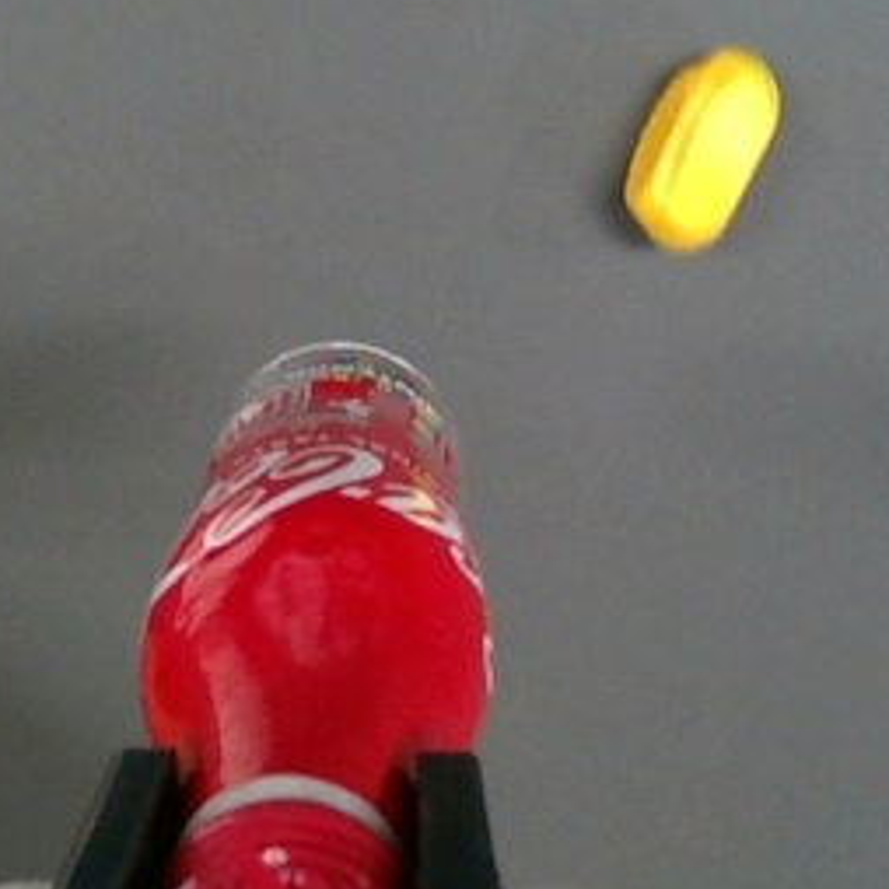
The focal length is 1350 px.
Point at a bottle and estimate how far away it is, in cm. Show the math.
Location: (320, 652)
Edges: (158, 744), (466, 746)
Size in the image = √((466 − 158)² + (746 − 744)²) = 308 px
Physical size ≈ 3.7 cm
Distance from the camera = focal length × physical size ÷ size in the image = 1350 × 3.7 ÷ 308 = 16.2 cm
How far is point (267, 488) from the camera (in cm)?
19.0
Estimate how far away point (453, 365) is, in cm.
59.5
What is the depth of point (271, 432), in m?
0.213
